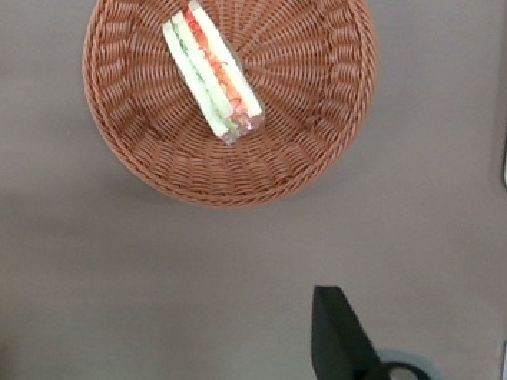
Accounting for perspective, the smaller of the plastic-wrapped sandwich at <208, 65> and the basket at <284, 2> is the plastic-wrapped sandwich.
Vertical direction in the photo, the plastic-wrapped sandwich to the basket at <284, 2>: up.
